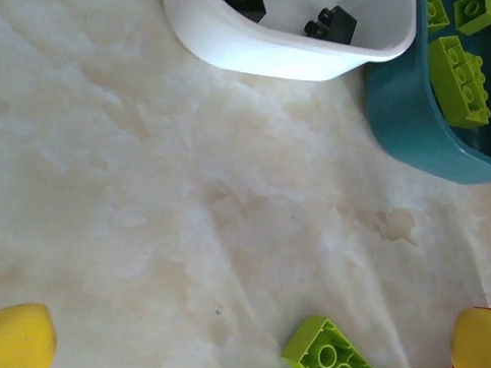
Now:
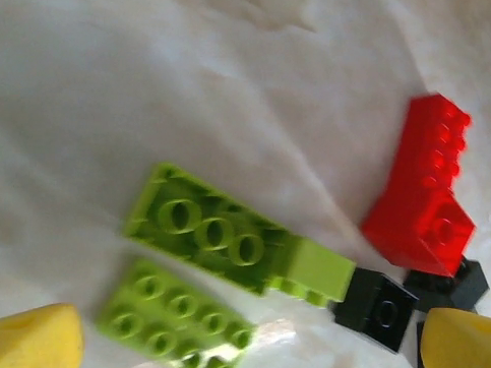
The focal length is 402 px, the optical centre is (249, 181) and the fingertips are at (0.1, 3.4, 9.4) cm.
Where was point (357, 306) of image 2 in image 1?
out of view
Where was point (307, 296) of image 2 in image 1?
out of view
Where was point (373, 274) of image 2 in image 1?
out of view
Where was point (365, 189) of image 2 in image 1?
out of view
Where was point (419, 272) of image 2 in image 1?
out of view
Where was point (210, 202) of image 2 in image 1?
[343, 352]
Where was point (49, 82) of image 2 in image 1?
[265, 248]
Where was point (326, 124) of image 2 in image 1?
[415, 312]
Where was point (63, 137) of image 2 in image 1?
[264, 284]
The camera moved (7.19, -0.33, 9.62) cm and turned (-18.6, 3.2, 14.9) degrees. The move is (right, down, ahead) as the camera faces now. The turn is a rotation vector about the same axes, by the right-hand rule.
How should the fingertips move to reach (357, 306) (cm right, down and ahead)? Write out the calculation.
Same point in image 1: out of view, so can't triangulate
Estimated depth: about 19.8 cm
Right of the camera = (x - centre x) * depth / focal length = (357 - 249) * 19.8 / 402 = 5.3 cm
Down from the camera = (y - centre y) * depth / focal length = (306 - 181) * 19.8 / 402 = 6.2 cm
From the fingertips = (right, down, depth) - fingertips = (5.3, 6.2, 19.8) - (0.1, 3.4, 9.4) = (5.2, 2.8, 10.4) cm
Between the fingers? no
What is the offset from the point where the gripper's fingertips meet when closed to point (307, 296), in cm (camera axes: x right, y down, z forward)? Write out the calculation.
Same point in image 1: out of view, so can't triangulate
Estimated depth: about 17.8 cm
Right of the camera = (x - centre x) * depth / focal length = (307 - 249) * 17.8 / 402 = 2.6 cm
Down from the camera = (y - centre y) * depth / focal length = (296 - 181) * 17.8 / 402 = 5.1 cm
From the fingertips = (right, down, depth) - fingertips = (2.6, 5.1, 17.8) - (0.1, 3.4, 9.4) = (2.5, 1.7, 8.4) cm
Between the fingers? no
